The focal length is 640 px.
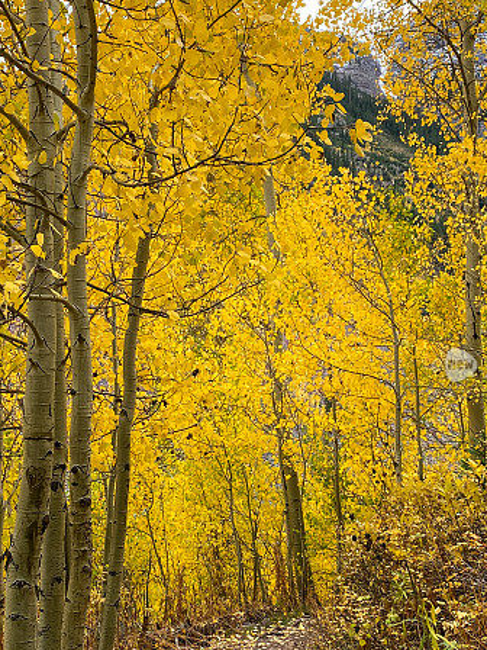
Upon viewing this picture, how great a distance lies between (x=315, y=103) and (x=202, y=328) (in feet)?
21.2

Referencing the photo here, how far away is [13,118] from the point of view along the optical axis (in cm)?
252

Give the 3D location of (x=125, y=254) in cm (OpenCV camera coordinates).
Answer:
(-81, -48, 450)

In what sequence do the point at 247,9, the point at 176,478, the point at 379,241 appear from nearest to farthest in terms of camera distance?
the point at 247,9, the point at 379,241, the point at 176,478

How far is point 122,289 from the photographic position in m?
3.88

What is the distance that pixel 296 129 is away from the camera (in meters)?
2.58

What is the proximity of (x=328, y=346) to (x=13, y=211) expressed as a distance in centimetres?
527

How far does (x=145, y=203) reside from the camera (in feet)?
8.03

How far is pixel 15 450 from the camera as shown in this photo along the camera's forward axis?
5.64 metres

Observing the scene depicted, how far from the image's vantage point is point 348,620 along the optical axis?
5477 mm

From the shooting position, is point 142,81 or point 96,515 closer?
point 142,81

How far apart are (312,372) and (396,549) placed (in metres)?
3.85

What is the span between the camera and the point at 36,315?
298 centimetres

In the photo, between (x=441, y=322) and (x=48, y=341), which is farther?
(x=441, y=322)

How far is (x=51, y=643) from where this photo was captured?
307cm

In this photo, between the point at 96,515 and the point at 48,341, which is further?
the point at 96,515

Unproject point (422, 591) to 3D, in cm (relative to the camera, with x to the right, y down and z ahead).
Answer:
(115, 170, 399)

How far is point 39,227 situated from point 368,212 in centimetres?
520

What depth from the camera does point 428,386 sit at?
8.19 m

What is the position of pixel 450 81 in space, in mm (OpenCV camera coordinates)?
(2803, -3273, 8860)

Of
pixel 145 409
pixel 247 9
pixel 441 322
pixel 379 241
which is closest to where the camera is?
pixel 247 9

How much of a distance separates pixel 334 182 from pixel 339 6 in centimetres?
224

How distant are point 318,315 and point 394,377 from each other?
137cm
